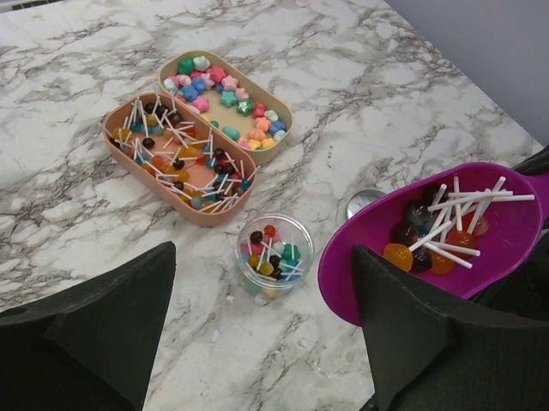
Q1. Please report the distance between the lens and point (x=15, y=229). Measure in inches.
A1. Approx. 14.1 inches

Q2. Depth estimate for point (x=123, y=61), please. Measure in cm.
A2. Approx. 49.1 centimetres

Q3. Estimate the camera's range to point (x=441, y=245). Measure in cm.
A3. Approx. 16.6 centimetres

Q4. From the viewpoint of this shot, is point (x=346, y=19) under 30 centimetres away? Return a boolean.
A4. False

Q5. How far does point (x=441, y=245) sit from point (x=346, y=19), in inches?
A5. Approx. 24.8 inches

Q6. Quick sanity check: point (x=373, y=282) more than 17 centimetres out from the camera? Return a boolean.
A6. False

